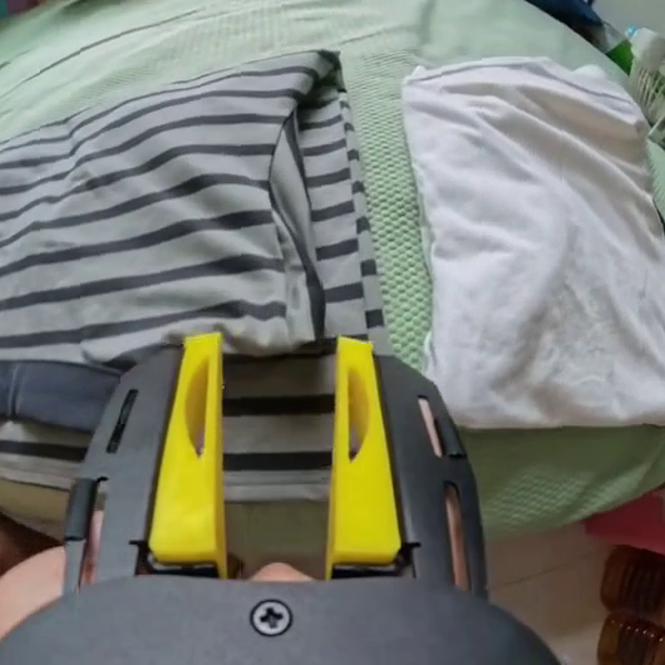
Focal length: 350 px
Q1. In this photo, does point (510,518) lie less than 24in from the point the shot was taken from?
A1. Yes.

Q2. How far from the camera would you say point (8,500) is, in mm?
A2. 217mm.

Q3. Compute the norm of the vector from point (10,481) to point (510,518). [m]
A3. 0.434m.

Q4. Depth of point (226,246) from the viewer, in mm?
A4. 232mm.

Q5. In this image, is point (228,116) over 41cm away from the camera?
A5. No.

